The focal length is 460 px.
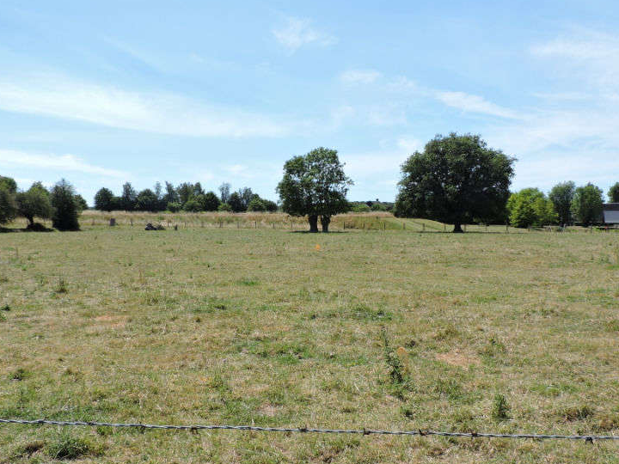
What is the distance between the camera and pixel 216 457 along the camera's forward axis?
16.9 feet

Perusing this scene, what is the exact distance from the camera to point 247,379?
757cm

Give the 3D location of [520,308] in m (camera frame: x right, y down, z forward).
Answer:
(5.87, 2.15, 12.63)

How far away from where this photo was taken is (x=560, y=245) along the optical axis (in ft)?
114

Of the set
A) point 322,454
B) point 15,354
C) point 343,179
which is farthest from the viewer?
point 343,179

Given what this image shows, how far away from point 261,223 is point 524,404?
74.1 meters

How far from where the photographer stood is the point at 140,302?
13603 millimetres

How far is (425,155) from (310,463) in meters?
62.6

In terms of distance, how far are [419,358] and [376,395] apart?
6.79ft

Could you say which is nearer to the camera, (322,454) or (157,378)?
(322,454)

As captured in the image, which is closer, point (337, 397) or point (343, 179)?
point (337, 397)

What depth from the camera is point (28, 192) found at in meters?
67.1

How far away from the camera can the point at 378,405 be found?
6.54 m

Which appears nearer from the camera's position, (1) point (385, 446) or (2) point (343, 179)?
(1) point (385, 446)

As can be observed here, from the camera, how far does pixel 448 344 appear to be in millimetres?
9502

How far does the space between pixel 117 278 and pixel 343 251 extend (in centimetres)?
1608

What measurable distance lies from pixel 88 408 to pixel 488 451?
17.7 ft

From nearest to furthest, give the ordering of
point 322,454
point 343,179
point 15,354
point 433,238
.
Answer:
point 322,454
point 15,354
point 433,238
point 343,179

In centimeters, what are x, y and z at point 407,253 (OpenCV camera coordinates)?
(611, 140, 2831)

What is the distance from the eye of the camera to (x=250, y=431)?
5.76m

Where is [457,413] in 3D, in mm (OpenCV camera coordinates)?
(2039, 2504, 6192)

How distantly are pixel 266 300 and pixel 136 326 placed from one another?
4169 mm

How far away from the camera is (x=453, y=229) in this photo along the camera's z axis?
229ft
